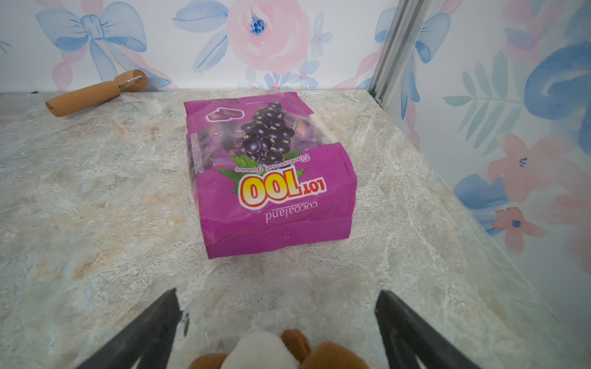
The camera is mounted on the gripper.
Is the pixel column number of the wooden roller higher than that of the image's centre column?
no
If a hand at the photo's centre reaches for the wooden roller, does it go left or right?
left
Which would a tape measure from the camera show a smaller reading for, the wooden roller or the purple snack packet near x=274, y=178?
the purple snack packet
